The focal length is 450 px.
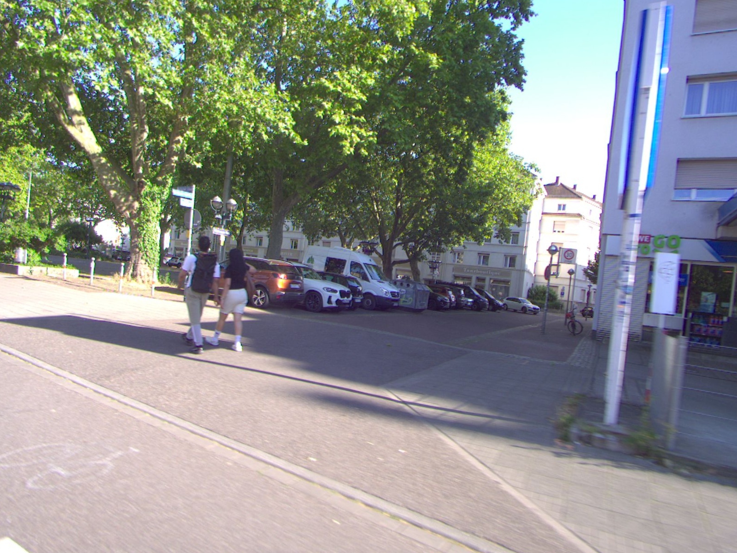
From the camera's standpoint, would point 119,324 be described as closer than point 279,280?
Yes

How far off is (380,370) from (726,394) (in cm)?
702

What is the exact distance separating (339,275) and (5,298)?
11.4 meters

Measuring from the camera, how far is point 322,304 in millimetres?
16232

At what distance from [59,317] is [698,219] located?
19247mm

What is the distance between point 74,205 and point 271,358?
71.7 meters

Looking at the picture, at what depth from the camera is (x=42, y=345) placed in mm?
6994

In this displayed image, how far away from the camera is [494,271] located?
6060 cm

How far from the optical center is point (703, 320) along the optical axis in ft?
49.9

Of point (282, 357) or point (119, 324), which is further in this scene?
point (119, 324)

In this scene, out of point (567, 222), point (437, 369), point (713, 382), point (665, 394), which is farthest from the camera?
point (567, 222)

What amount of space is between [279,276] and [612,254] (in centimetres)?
1216

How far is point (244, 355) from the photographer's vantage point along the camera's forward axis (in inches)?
287

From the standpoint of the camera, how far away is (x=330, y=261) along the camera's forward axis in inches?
882

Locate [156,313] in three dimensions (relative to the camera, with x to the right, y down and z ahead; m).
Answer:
(-5.37, 0.91, 11.45)

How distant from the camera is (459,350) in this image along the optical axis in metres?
10.9

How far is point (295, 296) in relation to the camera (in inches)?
607

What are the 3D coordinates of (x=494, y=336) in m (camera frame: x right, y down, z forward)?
(4.54, 2.09, 16.45)

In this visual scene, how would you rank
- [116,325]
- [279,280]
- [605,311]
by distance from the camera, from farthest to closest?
[605,311] → [279,280] → [116,325]

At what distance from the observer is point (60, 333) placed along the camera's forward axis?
790 cm

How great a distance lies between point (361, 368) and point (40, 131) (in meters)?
22.6

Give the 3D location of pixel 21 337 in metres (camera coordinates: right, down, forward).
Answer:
(-5.72, 0.96, 7.42)
